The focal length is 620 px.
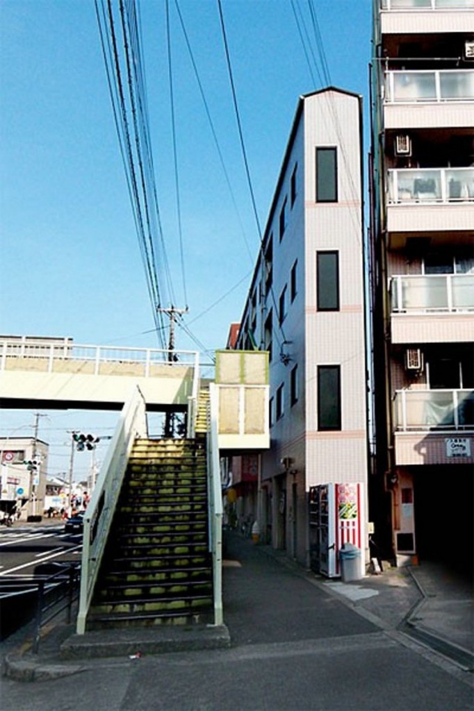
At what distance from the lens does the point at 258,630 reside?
8.16 meters

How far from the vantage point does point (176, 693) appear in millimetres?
5875

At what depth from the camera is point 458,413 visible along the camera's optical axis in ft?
46.2

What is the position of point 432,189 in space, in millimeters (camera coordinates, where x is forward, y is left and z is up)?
(15195, -4823, 4087)

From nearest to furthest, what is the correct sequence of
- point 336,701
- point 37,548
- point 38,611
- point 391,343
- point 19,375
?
point 336,701, point 38,611, point 391,343, point 19,375, point 37,548

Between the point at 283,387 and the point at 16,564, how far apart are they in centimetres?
972

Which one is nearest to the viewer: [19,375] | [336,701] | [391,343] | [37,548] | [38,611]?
[336,701]

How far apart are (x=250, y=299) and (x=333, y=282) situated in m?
16.9

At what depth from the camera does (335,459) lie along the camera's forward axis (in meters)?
15.3

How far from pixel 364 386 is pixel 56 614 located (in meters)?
9.53

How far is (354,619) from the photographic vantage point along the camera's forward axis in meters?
8.78

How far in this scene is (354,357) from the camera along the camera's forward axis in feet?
51.9

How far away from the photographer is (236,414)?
17578 mm

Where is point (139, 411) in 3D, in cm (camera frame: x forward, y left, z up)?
(1456, 231, -132)

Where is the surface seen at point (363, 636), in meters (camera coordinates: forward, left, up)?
(7.73, -1.58, -3.53)

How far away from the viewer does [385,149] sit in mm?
16047

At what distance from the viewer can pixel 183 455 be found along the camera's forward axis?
12805 mm

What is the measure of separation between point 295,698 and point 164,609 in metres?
3.21

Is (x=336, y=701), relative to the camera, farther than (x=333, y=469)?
No

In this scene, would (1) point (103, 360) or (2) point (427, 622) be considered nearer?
(2) point (427, 622)

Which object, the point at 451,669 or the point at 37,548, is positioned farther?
the point at 37,548

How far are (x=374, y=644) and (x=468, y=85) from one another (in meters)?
14.0

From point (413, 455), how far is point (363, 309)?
13.4 feet
